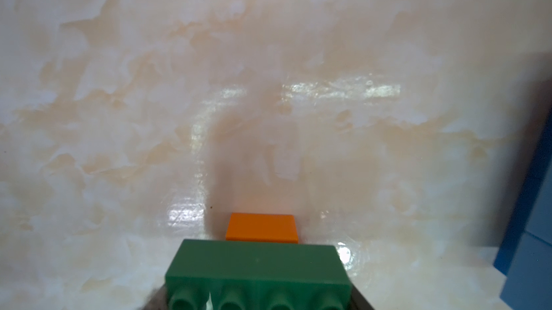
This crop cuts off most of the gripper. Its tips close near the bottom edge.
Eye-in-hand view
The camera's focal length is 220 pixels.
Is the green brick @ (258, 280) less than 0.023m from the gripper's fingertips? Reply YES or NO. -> NO.
